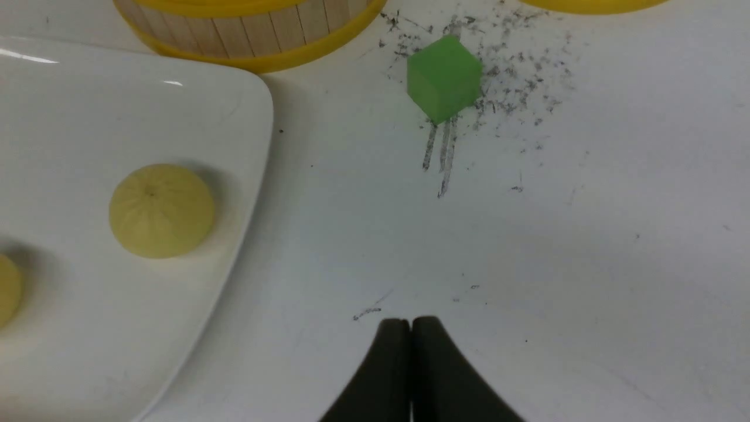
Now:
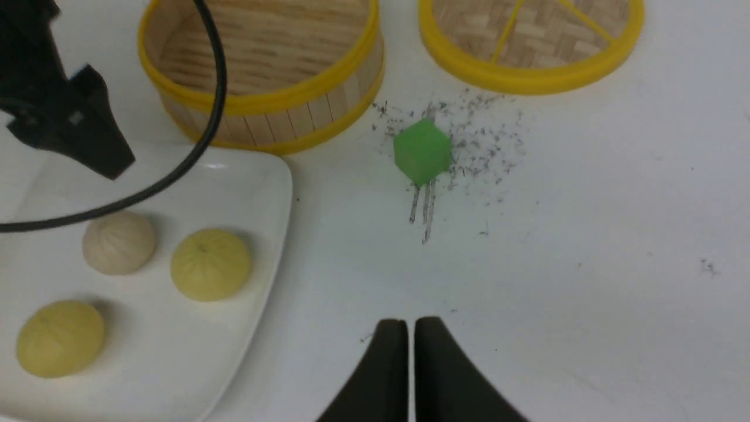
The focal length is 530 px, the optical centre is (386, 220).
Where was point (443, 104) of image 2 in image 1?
[470, 19]
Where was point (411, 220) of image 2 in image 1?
[425, 167]
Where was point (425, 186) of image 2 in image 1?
[444, 124]
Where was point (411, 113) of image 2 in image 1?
[430, 29]
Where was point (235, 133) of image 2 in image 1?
[201, 41]
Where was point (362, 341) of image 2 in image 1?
[356, 319]
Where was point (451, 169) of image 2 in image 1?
[478, 103]
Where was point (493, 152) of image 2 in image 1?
[533, 84]
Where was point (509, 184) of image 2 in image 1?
[551, 127]
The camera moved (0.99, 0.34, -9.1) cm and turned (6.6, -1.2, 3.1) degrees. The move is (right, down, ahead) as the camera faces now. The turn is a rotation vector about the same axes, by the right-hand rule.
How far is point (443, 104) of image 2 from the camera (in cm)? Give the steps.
In image 1: (470, 19)
Lens distortion: small
With the camera's turn undone = (470, 19) rotated by (-6.6, 1.2, -3.1) degrees = (469, 81)
Disparity in x = 469 − 443 = 26 px
Pixels from centre = 469 − 386 = 83 px
Depth = (focal length × move right − pixels from centre × move ahead) ÷ disparity = (530 × 0.99 − 83 × (-9.1)) ÷ 26 = (524.7 − (-755.3)) ÷ 26 = 1280 ÷ 26 = 49.2 cm
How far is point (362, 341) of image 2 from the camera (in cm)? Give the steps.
In image 1: (356, 319)
Lens distortion: small
With the camera's turn undone = (356, 319) rotated by (-6.6, 1.2, -3.1) degrees = (374, 385)
Disparity in y = 385 − 341 = 44 px
Pixels from centre = 385 − 220 = 165 px
Depth = (focal length × move down − pixels from centre × move ahead) ÷ disparity = (530 × 0.34 − 165 × (-9.1)) ÷ 44 = (180.2 − (-1501.5)) ÷ 44 = 1681.7 ÷ 44 = 38.2 cm
